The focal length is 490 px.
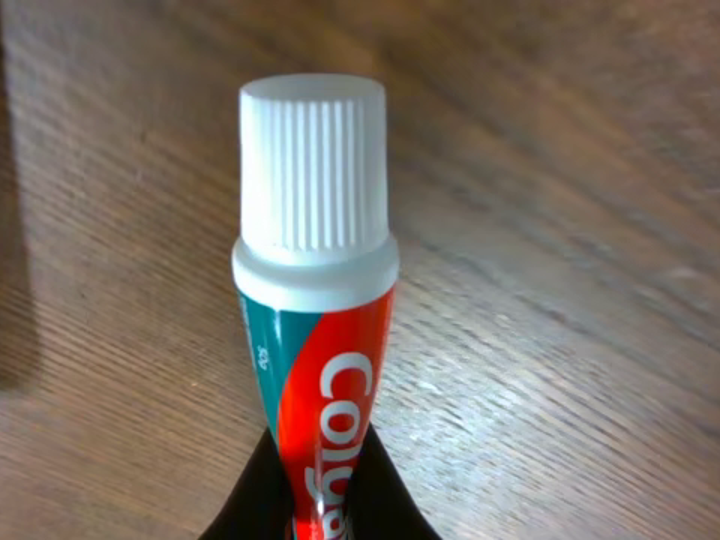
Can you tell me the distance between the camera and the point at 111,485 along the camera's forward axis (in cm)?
11.6

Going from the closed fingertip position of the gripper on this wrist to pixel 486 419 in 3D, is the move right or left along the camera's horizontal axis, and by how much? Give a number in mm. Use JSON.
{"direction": "right", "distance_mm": 35}

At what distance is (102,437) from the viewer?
0.352 ft

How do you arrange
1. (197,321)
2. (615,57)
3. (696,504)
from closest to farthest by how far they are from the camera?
(615,57), (197,321), (696,504)

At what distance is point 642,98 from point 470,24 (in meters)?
0.028

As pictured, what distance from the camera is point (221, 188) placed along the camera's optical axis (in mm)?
78

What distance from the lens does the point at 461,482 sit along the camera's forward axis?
0.116 meters

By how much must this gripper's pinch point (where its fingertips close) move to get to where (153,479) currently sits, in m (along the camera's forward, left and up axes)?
(0.020, 0.042, -0.017)

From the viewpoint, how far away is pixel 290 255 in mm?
55

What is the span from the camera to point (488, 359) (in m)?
0.097

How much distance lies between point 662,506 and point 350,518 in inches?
3.66

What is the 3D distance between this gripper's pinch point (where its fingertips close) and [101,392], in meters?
0.048

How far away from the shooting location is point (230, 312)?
0.296ft

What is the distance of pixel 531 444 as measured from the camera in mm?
110

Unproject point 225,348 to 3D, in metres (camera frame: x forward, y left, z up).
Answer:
(0.095, 0.027, -0.016)

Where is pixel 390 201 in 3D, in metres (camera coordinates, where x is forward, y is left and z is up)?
(0.080, -0.005, 0.011)

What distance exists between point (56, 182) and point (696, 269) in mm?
110

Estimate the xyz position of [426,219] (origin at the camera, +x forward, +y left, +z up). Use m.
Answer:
(0.082, -0.011, 0.008)

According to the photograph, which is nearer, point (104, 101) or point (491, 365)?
point (104, 101)

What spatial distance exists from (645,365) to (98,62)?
0.361ft

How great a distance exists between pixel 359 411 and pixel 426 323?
0.094 feet

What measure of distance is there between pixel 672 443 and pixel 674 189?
0.062 meters

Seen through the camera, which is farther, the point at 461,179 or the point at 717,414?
the point at 717,414

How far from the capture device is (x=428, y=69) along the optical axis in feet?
0.230

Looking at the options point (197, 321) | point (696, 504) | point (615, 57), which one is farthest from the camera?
point (696, 504)

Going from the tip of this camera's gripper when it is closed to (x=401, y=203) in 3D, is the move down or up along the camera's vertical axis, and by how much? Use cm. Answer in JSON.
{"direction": "up", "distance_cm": 4.5}

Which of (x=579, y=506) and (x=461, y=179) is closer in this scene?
(x=461, y=179)
